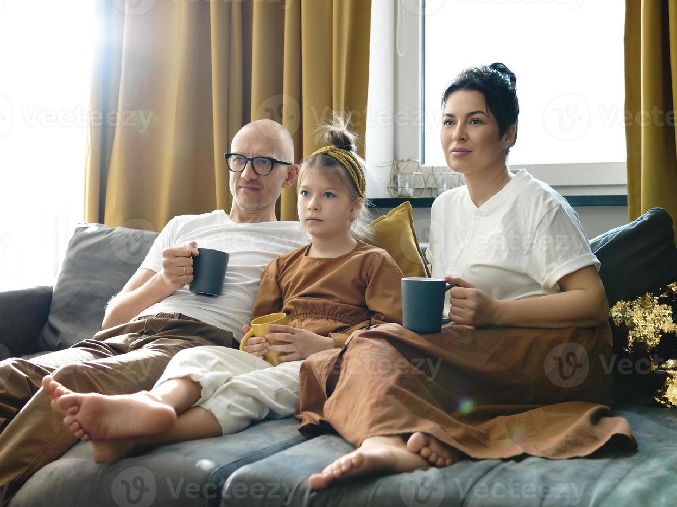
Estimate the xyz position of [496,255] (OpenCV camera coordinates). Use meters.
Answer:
(0.35, 0.00, 1.48)

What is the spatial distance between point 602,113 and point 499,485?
1.77 m

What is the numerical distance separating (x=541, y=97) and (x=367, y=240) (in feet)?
3.50

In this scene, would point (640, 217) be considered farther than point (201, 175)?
No

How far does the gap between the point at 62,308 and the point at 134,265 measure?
0.92 ft

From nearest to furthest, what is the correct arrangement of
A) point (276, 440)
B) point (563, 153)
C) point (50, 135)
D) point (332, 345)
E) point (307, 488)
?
point (307, 488) < point (276, 440) < point (332, 345) < point (563, 153) < point (50, 135)

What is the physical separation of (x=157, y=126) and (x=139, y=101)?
0.13 metres

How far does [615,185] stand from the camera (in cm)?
229

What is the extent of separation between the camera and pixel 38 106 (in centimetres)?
300

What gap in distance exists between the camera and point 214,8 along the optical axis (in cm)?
261

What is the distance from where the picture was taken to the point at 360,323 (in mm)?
1652

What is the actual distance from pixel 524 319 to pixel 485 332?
3.3 inches

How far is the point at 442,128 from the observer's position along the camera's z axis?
158 cm

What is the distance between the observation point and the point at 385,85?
8.65 ft

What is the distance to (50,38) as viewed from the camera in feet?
9.92

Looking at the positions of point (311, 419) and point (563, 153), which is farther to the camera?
point (563, 153)

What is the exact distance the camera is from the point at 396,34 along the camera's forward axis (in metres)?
2.68

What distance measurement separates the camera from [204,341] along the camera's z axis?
1.67 meters

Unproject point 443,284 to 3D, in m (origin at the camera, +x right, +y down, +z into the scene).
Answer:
(0.20, 0.06, 1.27)

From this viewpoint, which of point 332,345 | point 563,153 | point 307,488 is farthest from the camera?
point 563,153

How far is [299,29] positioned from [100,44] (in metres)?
0.95

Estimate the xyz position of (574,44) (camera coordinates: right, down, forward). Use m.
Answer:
(0.85, -0.76, 2.44)

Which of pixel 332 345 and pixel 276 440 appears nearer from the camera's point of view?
pixel 276 440
